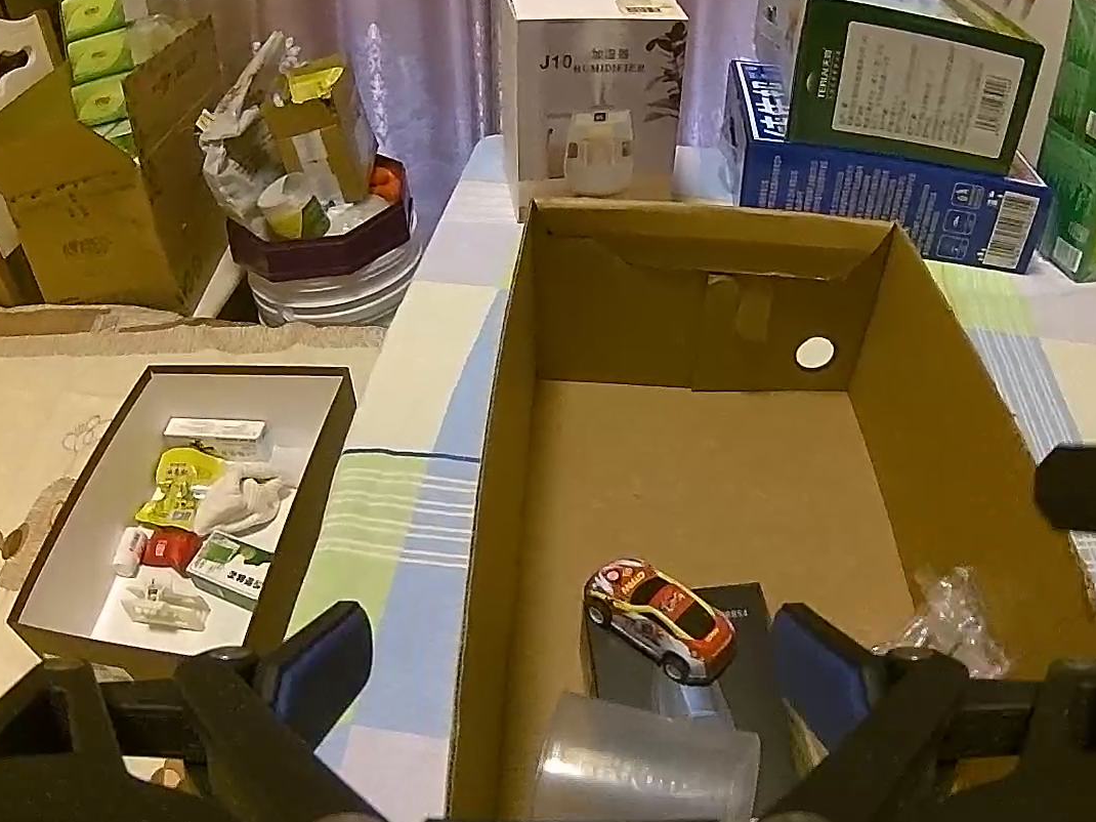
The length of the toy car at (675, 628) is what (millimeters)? 64mm
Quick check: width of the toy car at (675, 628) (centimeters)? 3.1cm
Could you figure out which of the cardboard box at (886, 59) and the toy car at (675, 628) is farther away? the cardboard box
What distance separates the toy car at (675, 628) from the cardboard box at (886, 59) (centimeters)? 46.6cm
